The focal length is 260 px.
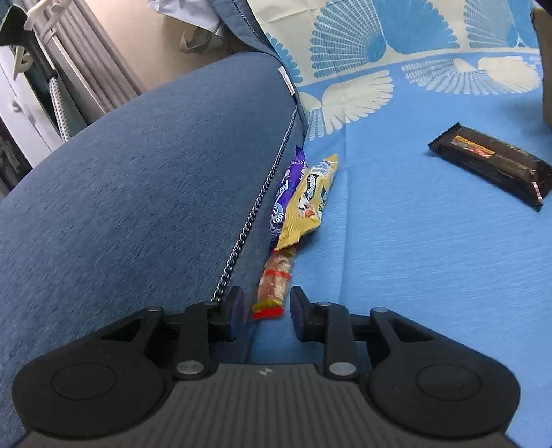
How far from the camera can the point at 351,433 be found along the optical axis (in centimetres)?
3.8

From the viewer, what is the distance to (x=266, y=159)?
0.803ft

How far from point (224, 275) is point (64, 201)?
0.10 meters

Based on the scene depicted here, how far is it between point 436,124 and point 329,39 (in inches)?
10.03

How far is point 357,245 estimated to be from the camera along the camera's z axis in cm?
18.5

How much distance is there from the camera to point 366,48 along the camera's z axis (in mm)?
352

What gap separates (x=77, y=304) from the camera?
0.07m

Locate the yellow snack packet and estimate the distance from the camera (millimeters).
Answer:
(309, 202), 196 millimeters

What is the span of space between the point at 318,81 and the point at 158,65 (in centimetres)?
54.3

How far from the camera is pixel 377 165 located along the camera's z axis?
238 millimetres

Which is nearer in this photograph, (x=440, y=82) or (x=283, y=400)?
(x=283, y=400)

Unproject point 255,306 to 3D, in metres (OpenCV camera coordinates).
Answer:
(-0.013, 0.054, 0.164)

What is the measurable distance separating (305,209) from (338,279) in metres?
0.06

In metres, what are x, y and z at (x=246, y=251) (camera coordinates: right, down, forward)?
(-0.021, 0.019, 0.184)

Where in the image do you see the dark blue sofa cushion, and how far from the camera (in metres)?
(135, 188), 0.114 metres

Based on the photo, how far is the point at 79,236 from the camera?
3.36 inches

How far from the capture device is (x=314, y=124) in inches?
15.05

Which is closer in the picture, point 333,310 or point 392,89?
point 333,310

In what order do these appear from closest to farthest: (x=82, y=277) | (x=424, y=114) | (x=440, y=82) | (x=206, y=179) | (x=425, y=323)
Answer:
(x=82, y=277) → (x=425, y=323) → (x=206, y=179) → (x=424, y=114) → (x=440, y=82)
